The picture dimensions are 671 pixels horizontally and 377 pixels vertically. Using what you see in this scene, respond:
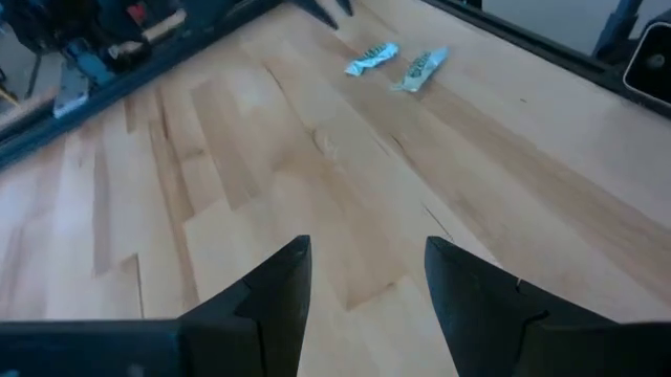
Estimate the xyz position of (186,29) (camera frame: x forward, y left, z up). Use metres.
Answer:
(0.467, 0.212, 0.225)

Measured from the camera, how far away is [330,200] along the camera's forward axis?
252 millimetres

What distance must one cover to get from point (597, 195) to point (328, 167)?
176 millimetres

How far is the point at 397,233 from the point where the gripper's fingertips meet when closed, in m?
0.115

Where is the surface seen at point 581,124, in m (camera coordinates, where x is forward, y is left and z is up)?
(0.223, -0.161, 0.045)

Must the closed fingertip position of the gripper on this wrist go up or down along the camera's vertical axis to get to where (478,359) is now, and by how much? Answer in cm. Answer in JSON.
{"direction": "down", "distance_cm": 1.8}

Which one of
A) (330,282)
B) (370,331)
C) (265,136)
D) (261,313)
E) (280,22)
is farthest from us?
(280,22)

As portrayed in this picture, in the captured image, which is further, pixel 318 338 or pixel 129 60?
pixel 129 60

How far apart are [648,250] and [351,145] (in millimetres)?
194

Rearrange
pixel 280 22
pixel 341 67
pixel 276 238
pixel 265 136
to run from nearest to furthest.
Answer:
1. pixel 276 238
2. pixel 265 136
3. pixel 341 67
4. pixel 280 22

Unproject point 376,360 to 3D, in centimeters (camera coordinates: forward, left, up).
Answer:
(18.2, -2.1, -9.1)

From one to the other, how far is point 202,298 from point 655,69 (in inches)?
12.56

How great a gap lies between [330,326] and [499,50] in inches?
10.14

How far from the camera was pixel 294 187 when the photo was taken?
27.0 centimetres

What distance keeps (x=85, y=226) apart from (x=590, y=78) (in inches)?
17.57

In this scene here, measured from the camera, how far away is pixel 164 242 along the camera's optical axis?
28.1cm

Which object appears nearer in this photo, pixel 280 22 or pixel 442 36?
pixel 442 36

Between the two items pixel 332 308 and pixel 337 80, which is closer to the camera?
pixel 332 308

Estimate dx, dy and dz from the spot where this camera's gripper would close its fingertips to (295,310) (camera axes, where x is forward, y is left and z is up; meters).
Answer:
(-0.028, 0.021, -0.010)

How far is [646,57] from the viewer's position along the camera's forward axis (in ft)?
0.648

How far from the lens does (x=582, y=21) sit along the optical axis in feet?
0.913

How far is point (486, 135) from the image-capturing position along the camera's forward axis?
0.791ft

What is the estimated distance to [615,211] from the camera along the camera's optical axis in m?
0.186

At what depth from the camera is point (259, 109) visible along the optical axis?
34.3 centimetres

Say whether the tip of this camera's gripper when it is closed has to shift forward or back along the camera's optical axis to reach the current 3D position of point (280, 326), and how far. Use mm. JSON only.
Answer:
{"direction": "back", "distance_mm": 39}

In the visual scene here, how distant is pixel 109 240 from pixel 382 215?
24.7 centimetres

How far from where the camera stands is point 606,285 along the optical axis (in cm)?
16.8
